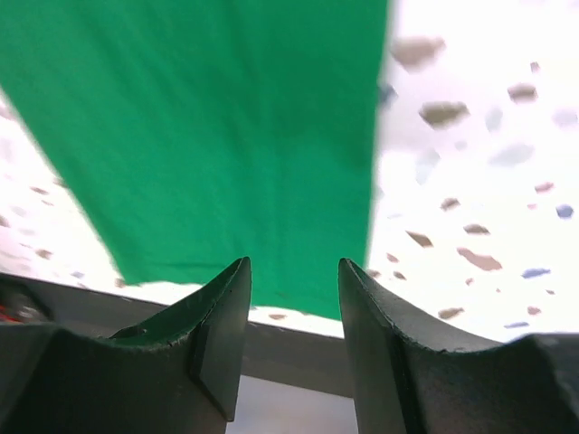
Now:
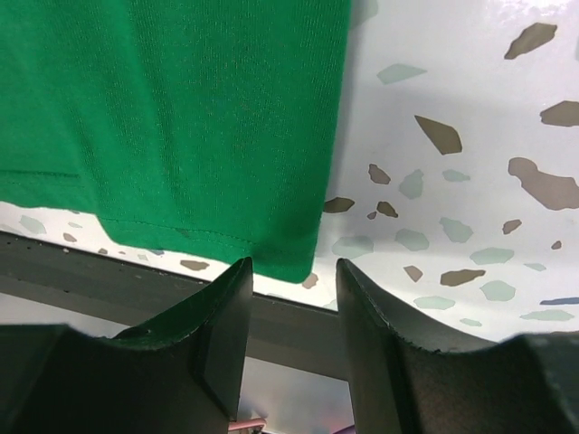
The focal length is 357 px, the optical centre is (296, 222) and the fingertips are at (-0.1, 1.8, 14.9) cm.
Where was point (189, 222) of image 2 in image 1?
[285, 289]
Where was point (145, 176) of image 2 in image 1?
[265, 266]
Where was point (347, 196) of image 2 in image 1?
[375, 269]
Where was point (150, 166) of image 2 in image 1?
[269, 260]
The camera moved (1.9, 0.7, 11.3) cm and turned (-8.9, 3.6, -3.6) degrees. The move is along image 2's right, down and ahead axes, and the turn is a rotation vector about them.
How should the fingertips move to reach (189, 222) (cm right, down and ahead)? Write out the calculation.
In image 1: (285, 289)
Lens distortion: small
With the camera's turn undone = (285, 289) rotated by (8.9, -3.6, 3.6) degrees = (260, 231)
Parallax in x = 260 − 189 = 71 px
Pixels from centre = 260 − 296 = -36 px
Depth = (focal length × move right − pixels from centre × move ahead) / parallax = (357 × 1.9 − (-36) × 11.3) / 71 = (678.3 − (-406.8)) / 71 = 1085.1 / 71 = 15.3 cm
Right of the camera = (x − centre x) × depth / focal length = (189 − 296) × 15.3 / 357 = -4.6 cm
Down from the camera = (y − centre y) × depth / focal length = (222 − 222) × 15.3 / 357 = 0.0 cm
From the fingertips = (right, down, depth) − fingertips = (-4.6, 0.0, 15.3) − (-0.1, 1.8, 14.9) = (-4.5, -1.8, 0.4) cm
Between the fingers? no
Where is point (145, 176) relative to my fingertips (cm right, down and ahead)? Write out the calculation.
In image 1: (265, 266)
Lens distortion: small
With the camera's turn undone = (265, 266) rotated by (8.9, -3.6, 3.6) degrees = (242, 208)
Parallax in x = 242 − 145 = 97 px
Pixels from centre = 242 − 296 = -54 px
Depth = (focal length × move right − pixels from centre × move ahead) / parallax = (357 × 1.9 − (-54) × 11.3) / 97 = (678.3 − (-610.2)) / 97 = 1288.5 / 97 = 13.3 cm
Right of the camera = (x − centre x) × depth / focal length = (145 − 296) × 13.3 / 357 = -5.6 cm
Down from the camera = (y − centre y) × depth / focal length = (176 − 222) × 13.3 / 357 = -1.7 cm
From the fingertips = (right, down, depth) − fingertips = (-5.6, -1.7, 13.3) − (-0.1, 1.8, 14.9) = (-5.5, -3.5, -1.6) cm
Between the fingers? no
